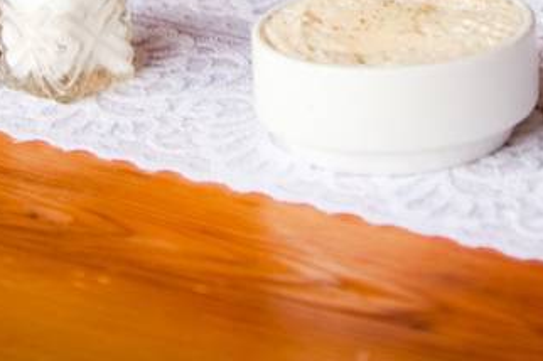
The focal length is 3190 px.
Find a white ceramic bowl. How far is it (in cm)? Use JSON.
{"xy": [397, 103], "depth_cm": 83.3}
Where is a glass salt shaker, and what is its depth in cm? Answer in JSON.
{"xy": [64, 19], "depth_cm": 88.8}
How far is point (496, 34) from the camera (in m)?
0.85
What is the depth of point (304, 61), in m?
0.83
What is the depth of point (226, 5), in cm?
96.0
